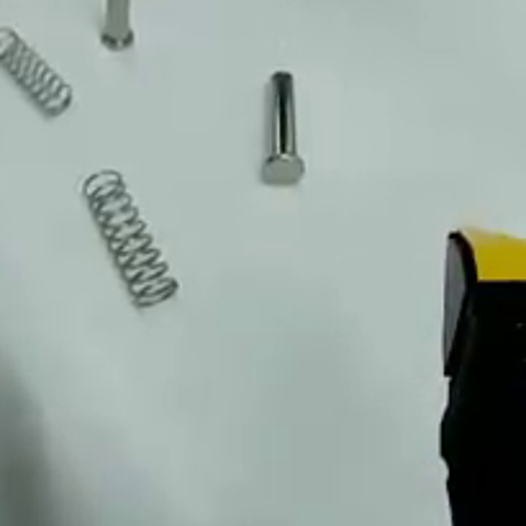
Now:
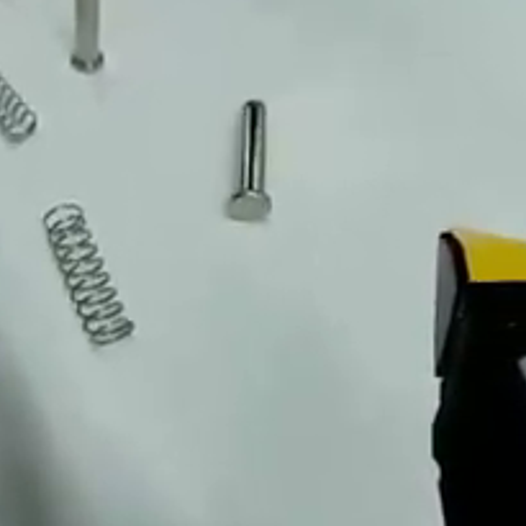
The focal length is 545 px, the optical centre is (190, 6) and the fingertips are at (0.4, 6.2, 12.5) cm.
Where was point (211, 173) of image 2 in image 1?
[244, 139]
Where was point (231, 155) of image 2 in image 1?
[263, 123]
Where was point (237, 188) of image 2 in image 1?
[270, 153]
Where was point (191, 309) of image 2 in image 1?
[227, 273]
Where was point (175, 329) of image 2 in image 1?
[212, 294]
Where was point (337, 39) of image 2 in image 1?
[355, 17]
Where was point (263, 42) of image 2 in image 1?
[285, 19]
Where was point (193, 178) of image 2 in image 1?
[227, 144]
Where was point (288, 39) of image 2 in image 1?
[309, 17]
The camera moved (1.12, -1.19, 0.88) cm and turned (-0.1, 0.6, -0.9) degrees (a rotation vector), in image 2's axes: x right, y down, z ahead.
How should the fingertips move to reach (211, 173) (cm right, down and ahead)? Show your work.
In image 1: (244, 139)
Lens distortion: small
Corrected for the turn = (244, 139) rotated by (0.1, -0.6, 0.9) degrees = (236, 139)
Shift in y = 139 - 173 = -34 px
Pixels from centre = 139 - 6 = 133 px
Depth = (focal length * move down - pixels from centre * move ahead) / shift = (545 * (-1.19) - 133 * 0.88) / (-34) = (-648.55 - 117.04) / (-34) = -765.59 / (-34) = 22.5 cm
Right of the camera ≈ 0.9 cm
Down from the camera ≈ 7.1 cm
From the fingertips = (right, down, depth) - fingertips = (0.9, 7.1, 22.5) - (0.4, 6.2, 12.5) = (0.5, 0.9, 10.0) cm
Between the fingers? no
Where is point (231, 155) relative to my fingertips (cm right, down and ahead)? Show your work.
In image 1: (263, 123)
Lens distortion: small
Corrected for the turn = (263, 123) rotated by (0.1, -0.6, 0.9) degrees = (255, 123)
Shift in y = 123 - 155 = -32 px
Pixels from centre = 123 - 6 = 117 px
Depth = (focal length * move down - pixels from centre * move ahead) / shift = (545 * (-1.19) - 117 * 0.88) / (-32) = (-648.55 - 102.96) / (-32) = -751.51 / (-32) = 23.5 cm
Right of the camera ≈ 1.8 cm
Down from the camera ≈ 6.6 cm
From the fingertips = (right, down, depth) - fingertips = (1.8, 6.6, 23.5) - (0.4, 6.2, 12.5) = (1.4, 0.4, 11.0) cm
Between the fingers? no
